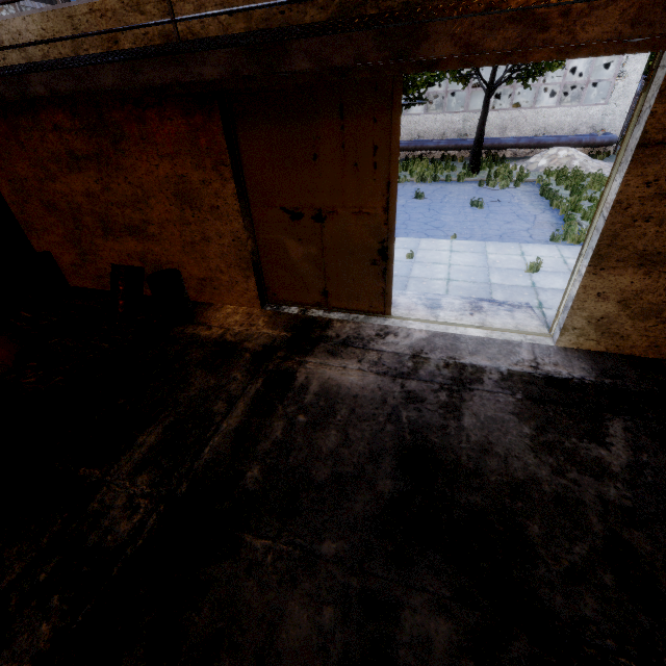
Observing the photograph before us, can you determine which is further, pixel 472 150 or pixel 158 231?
pixel 472 150

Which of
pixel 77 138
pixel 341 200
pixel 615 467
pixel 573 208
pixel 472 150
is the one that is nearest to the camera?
pixel 615 467

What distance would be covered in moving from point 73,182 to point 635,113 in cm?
940

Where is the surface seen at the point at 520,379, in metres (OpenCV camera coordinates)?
(2.84, 0.70, 5.04)

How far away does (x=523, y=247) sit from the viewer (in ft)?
33.2

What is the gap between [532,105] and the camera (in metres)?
21.2

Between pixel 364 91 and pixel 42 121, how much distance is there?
6.10m

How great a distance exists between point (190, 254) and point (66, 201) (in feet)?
9.97

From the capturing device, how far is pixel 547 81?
39.1 meters

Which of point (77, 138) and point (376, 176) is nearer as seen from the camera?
point (376, 176)

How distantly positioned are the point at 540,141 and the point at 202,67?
954 inches

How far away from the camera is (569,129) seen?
69.5 ft

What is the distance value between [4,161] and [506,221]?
46.7 feet

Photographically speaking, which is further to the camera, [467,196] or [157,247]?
[467,196]

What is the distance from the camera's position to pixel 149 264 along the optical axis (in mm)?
7477

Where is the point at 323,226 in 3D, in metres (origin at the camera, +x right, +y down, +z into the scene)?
(-0.18, -1.93, 6.01)

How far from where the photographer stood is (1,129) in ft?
21.7

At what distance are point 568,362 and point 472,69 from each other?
18738mm

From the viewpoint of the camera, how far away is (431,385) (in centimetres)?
504

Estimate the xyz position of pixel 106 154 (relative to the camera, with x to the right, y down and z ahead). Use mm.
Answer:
(-4211, -3320, 6195)

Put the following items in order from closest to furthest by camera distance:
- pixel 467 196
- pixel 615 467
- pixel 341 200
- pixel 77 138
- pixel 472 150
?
1. pixel 615 467
2. pixel 341 200
3. pixel 77 138
4. pixel 467 196
5. pixel 472 150

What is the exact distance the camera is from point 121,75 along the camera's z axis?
2.93 m

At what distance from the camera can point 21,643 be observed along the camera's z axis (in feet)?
9.32
